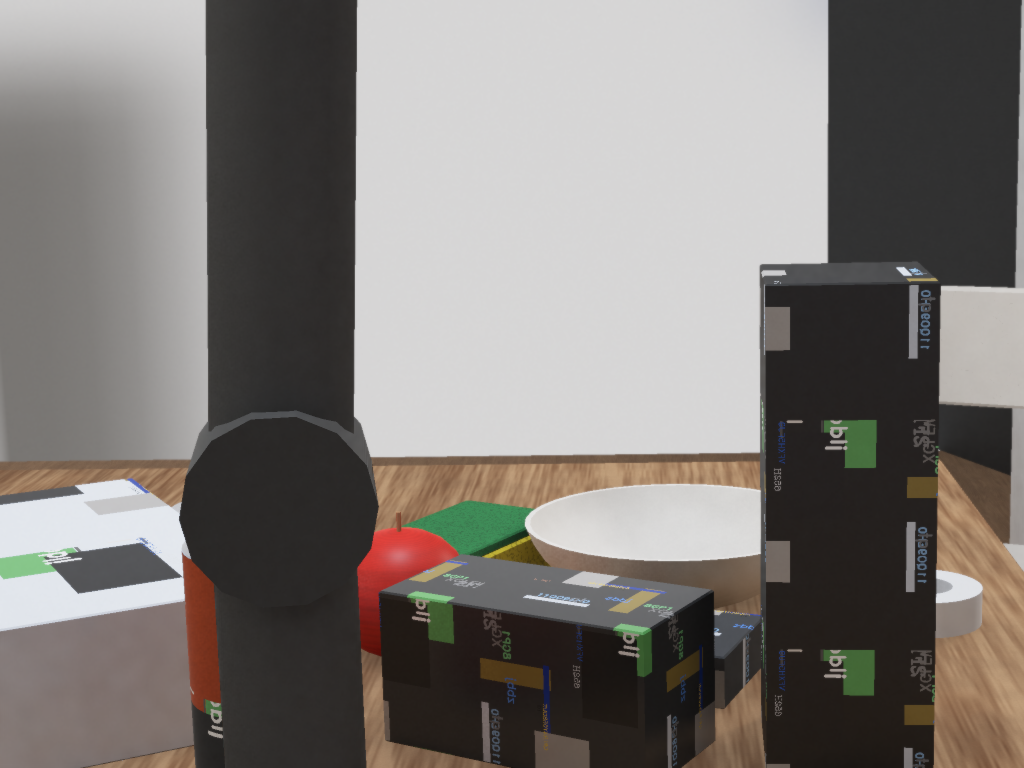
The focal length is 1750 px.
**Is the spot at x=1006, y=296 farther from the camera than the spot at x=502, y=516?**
Yes

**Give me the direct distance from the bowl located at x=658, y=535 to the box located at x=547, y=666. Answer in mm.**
333 millimetres

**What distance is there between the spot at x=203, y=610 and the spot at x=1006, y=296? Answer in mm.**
2100 millimetres

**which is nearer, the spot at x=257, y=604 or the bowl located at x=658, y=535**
The spot at x=257, y=604

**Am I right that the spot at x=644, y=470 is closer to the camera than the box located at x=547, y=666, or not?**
No

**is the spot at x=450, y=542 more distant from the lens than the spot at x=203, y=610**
Yes

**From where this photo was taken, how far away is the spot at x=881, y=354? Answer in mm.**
701 millimetres

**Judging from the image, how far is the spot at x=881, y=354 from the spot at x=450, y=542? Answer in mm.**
361 millimetres

